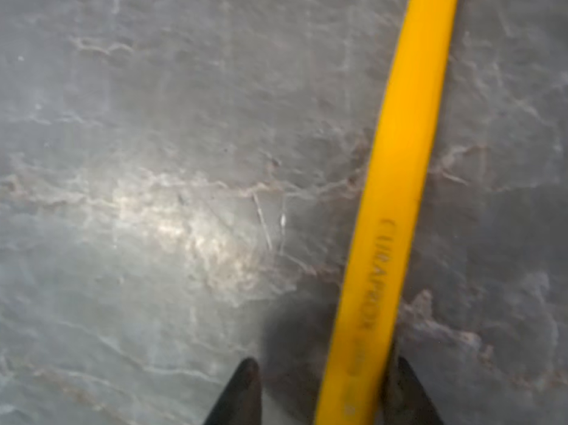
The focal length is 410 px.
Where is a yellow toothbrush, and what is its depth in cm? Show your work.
Location: (403, 141)
Endpoints: (371, 155), (427, 167)
Apparent size = sqrt((427 - 371)^2 + (167 - 155)^2) = 57 px
Physical size ≈ 1.2 cm
Distance from the camera = focal length * physical size / apparent size = 410 * 1.2 / 57 = 8.6 cm
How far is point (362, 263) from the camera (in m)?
0.088
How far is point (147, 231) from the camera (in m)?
0.098
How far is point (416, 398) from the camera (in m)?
0.082
